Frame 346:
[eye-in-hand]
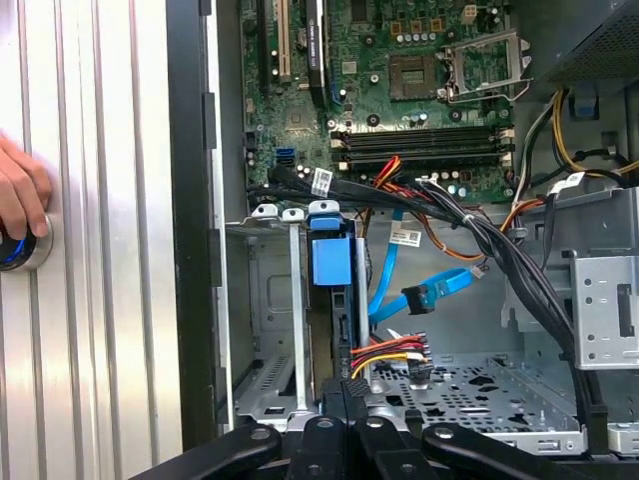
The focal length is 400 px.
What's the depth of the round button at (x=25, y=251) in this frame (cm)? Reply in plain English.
I'd estimate 38.2 cm.
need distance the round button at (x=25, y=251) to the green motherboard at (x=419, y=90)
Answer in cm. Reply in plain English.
Roughly 40.6 cm.
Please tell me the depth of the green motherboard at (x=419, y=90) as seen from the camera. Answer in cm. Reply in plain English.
It's roughly 36.1 cm from the lens.
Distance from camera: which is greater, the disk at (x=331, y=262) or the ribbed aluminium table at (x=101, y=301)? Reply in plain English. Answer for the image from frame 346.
The ribbed aluminium table is the more distant one.
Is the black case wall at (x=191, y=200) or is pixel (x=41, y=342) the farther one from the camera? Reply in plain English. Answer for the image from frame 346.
Pixel (x=41, y=342), I'd say.
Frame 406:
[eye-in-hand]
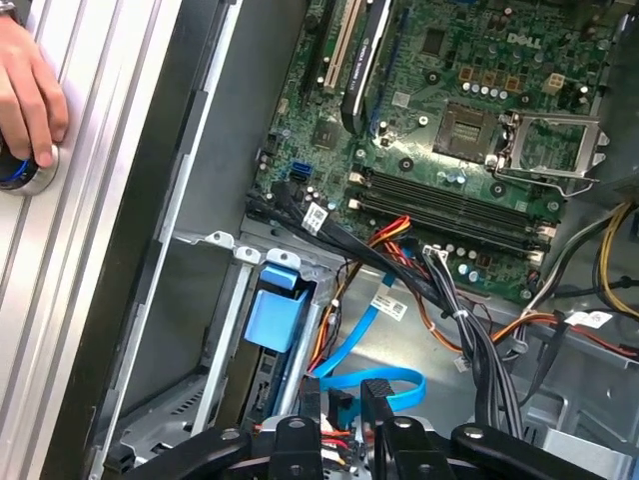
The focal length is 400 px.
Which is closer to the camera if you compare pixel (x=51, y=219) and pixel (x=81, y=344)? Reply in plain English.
That's pixel (x=81, y=344).
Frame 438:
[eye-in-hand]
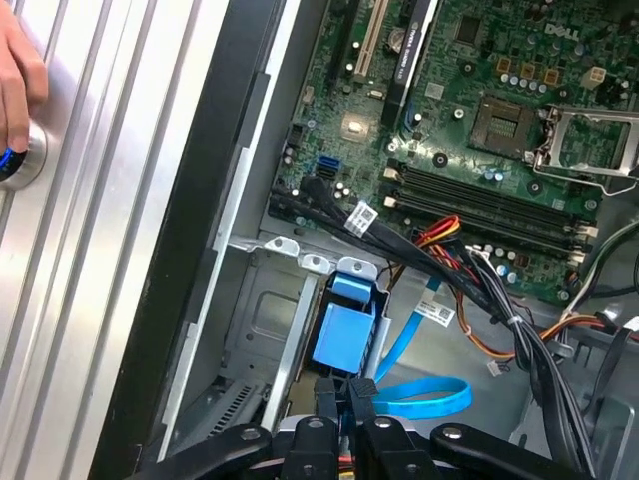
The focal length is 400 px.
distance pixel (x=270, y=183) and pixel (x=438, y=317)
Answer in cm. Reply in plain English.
Estimated: 15.9 cm.
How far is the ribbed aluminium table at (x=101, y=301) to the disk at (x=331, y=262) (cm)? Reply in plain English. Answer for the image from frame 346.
Just about 29.1 cm.
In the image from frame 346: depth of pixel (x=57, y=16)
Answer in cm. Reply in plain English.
It's roughly 40.6 cm from the lens.
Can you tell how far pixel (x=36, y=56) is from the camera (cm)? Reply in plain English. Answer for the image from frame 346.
40.7 cm from the camera.
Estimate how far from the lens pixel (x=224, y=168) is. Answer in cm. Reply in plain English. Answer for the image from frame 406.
About 27.7 cm.
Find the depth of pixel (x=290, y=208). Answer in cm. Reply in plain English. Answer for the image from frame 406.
Around 27.6 cm.
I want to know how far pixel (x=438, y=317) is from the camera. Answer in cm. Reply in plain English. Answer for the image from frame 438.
That's 25.9 cm.
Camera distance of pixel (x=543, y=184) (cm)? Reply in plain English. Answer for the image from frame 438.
Estimated at 30.1 cm.
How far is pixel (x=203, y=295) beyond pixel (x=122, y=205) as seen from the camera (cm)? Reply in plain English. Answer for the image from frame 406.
Estimated 12.8 cm.
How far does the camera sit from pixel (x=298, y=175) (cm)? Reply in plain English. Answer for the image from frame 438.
I'd estimate 31.2 cm.
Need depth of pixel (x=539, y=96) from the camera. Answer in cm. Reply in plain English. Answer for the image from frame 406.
That's 31.0 cm.
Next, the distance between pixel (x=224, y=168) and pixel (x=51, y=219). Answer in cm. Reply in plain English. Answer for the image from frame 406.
23.6 cm
